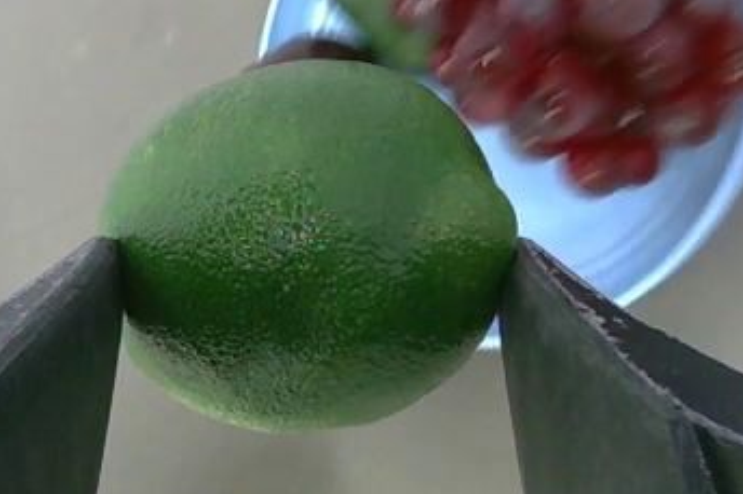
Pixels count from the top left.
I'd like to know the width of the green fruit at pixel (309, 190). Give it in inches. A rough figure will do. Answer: It's about 3 inches across.
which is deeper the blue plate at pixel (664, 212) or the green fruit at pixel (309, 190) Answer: Probably the blue plate.
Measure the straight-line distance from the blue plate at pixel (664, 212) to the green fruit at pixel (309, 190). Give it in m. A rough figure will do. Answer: Close to 0.17 metres.
